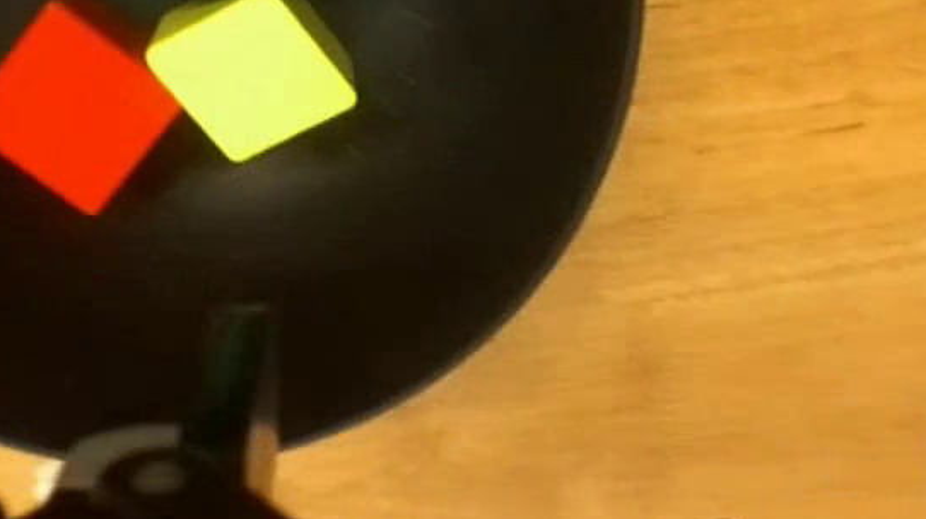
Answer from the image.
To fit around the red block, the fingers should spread 3.4 centimeters.
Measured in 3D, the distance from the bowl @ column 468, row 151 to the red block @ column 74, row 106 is 8.1 centimeters.
